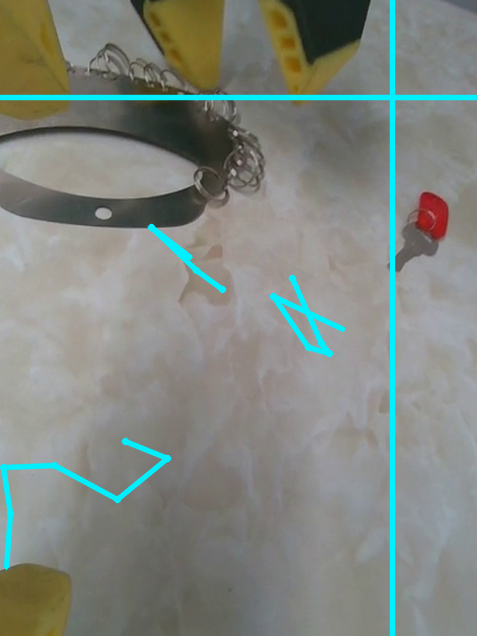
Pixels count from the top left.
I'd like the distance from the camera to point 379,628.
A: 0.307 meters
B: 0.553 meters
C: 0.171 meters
C

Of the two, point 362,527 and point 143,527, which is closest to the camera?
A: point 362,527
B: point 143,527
B

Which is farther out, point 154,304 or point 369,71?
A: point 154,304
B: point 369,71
B

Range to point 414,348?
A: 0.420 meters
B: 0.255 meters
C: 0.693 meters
B

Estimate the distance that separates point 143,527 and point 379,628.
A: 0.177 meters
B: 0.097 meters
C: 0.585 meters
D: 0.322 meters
B

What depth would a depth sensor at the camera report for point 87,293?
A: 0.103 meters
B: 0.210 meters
B

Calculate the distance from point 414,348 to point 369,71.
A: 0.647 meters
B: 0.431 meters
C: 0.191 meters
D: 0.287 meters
D

